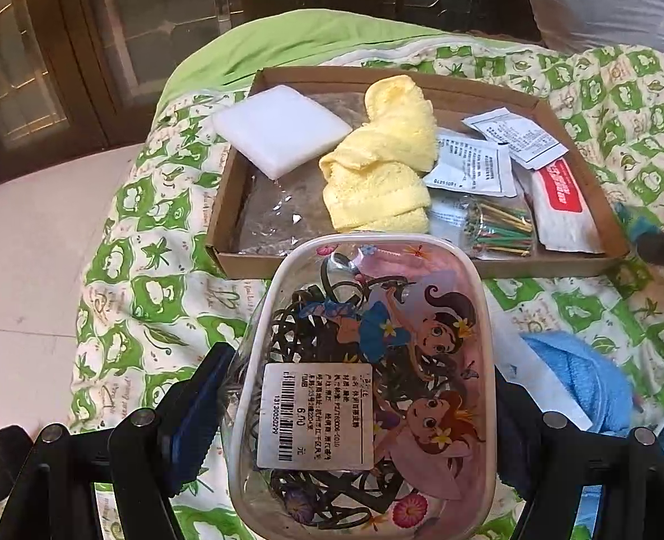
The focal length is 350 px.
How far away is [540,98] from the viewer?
28.8 centimetres

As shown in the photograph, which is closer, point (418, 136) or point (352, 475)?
point (352, 475)

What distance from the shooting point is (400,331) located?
0.093 m

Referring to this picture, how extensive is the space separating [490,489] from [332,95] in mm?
308

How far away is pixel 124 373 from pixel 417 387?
0.552ft

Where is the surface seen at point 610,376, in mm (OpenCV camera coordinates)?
(165, 65, 149)

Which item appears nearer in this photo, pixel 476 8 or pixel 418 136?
pixel 418 136

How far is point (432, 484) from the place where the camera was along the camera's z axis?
7.0 cm

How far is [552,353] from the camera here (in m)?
0.174

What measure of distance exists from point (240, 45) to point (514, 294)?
0.403 m

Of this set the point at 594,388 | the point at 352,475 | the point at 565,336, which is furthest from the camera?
the point at 565,336

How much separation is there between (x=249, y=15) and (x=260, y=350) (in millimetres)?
1068

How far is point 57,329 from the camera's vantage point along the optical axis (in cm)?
68.6

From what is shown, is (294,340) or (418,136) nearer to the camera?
(294,340)

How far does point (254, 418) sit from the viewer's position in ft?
0.268

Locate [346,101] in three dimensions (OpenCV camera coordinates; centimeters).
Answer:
(1.1, -14.7, 27.7)

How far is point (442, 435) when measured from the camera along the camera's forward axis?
7.6 centimetres

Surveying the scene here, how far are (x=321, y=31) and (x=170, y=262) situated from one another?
319 millimetres

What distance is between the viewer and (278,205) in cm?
21.5

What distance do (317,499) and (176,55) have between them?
3.948 feet

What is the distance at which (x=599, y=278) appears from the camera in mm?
219

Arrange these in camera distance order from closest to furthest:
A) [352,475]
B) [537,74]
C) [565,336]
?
1. [352,475]
2. [565,336]
3. [537,74]

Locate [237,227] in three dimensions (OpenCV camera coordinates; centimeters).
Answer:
(-6.0, -2.7, 21.3)
